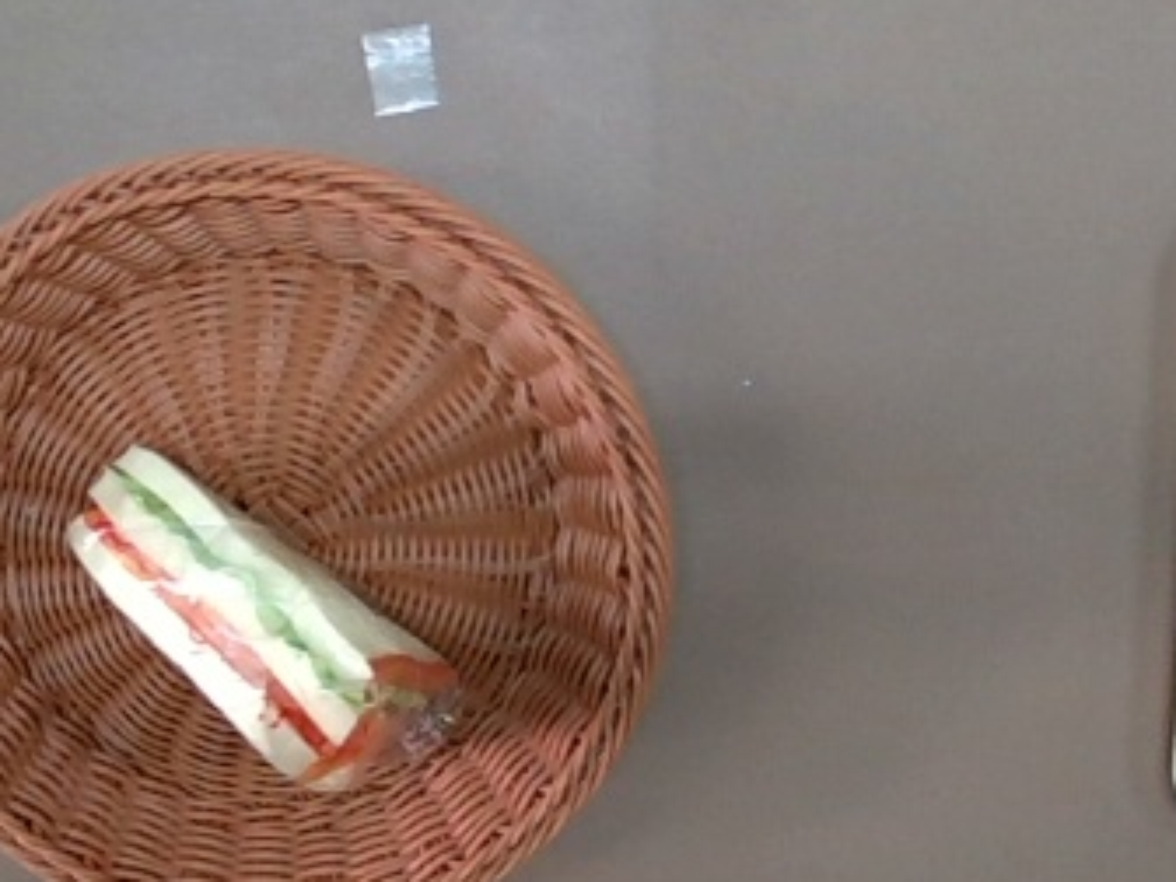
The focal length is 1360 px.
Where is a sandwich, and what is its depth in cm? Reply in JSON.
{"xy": [264, 621], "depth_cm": 44.7}
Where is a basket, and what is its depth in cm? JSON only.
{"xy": [1, 680], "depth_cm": 52.9}
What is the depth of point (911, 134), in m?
0.508
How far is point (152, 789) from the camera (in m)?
0.547
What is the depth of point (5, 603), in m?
0.534
